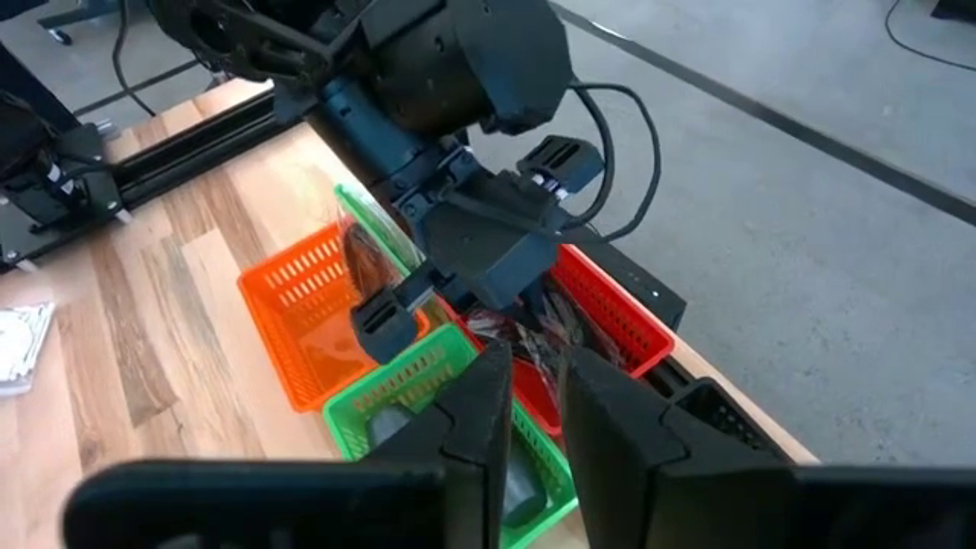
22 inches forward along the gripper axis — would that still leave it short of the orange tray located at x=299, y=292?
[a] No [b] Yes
a
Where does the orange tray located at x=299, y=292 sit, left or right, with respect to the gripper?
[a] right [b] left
b
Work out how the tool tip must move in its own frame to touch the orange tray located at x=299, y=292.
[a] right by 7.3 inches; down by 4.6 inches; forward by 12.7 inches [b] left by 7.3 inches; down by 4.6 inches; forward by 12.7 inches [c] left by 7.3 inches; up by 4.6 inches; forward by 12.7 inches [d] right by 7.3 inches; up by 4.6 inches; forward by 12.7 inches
b
